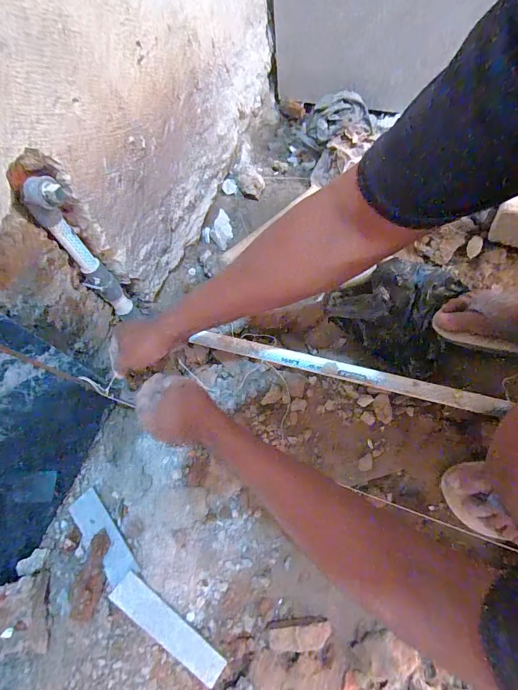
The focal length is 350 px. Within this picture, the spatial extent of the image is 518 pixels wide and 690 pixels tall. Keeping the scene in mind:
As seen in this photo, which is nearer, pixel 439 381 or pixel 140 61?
pixel 140 61

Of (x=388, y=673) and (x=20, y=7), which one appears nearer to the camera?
(x=20, y=7)

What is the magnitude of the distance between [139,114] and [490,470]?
2.280ft

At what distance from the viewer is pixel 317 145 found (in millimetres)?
796

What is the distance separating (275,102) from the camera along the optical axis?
91.1cm

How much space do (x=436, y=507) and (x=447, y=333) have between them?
26.9 cm

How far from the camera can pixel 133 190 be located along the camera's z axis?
0.523 meters

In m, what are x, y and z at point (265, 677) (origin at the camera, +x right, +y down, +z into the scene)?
(0.008, 0.418, 0.440)

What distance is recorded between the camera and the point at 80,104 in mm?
401

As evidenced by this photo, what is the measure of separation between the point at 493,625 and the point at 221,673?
0.349 m

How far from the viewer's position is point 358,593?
0.470 metres

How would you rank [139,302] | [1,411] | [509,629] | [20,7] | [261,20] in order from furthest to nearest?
[261,20] → [139,302] → [509,629] → [1,411] → [20,7]

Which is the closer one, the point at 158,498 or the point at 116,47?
the point at 116,47

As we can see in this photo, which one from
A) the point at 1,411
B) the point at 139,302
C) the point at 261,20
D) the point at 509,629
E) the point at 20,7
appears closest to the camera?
the point at 20,7

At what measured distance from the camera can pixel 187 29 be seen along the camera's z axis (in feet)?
1.744

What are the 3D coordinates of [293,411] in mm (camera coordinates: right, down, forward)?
(58, 111, 580)

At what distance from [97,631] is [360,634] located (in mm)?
341

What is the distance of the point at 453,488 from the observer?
0.496 metres

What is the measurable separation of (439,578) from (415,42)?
1.008m

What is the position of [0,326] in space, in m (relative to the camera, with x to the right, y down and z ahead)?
(-0.280, -0.020, 0.380)

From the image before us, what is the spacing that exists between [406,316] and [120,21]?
572 millimetres

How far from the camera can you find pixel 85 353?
55.2 cm

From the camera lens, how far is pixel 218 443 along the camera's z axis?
1.852 ft
